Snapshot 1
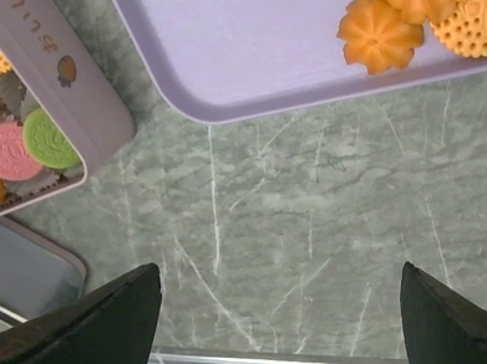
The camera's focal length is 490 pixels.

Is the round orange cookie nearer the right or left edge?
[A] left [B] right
[B]
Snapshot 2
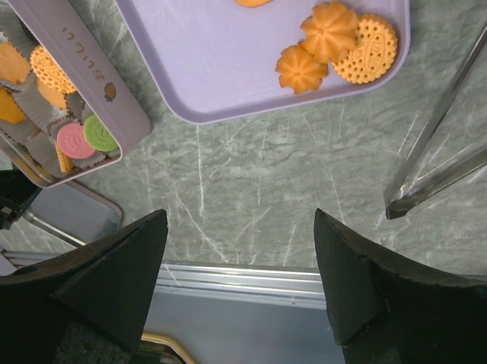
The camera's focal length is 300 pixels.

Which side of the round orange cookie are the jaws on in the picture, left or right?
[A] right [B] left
[B]
